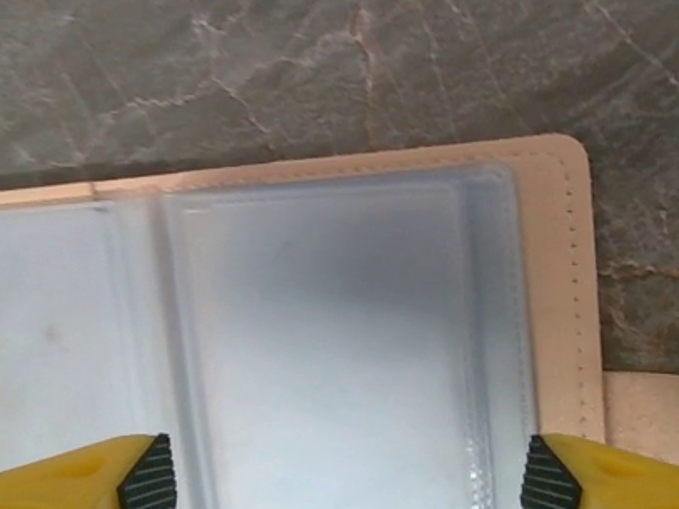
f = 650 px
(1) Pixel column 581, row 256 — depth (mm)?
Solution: 109 millimeters
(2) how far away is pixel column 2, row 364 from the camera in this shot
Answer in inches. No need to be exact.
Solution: 6 inches
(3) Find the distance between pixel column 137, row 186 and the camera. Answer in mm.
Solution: 140 millimeters
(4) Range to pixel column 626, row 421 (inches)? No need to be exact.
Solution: 4 inches
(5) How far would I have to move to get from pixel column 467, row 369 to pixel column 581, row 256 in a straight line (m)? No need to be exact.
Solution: 0.03 meters
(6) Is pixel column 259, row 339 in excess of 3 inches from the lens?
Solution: yes
